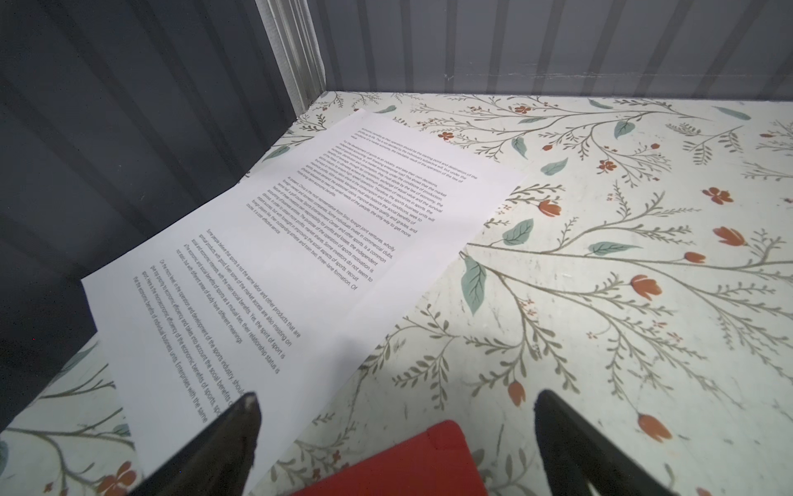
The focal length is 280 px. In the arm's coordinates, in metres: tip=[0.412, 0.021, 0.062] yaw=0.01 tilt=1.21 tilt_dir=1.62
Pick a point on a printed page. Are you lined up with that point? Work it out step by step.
Printed page: pixel (260, 298)
Going straight down, the gripper lands at: (405, 439)
Gap right in the picture ~ -0.094 m
Gap up in the picture ~ 0.078 m
Picture right, in the arm's axes = (cos(yaw), sin(yaw)) = (cos(0.01), sin(0.01)) = (1.000, 0.010)
Picture up, in the arm's axes = (-sin(yaw), cos(yaw)) = (-0.010, 1.000)
Move = gap right * picture right + gap up * picture up = -0.094 * (1.000, 0.010) + 0.078 * (-0.010, 1.000) = (-0.095, 0.077) m
New position = tip + move = (0.412, 0.021) + (-0.095, 0.077) = (0.317, 0.098) m
Length of the move = sqrt((-0.095)**2 + 0.077**2) = 0.122 m
Lined up (within 0.02 m)? 0.122 >= 0.02, so no
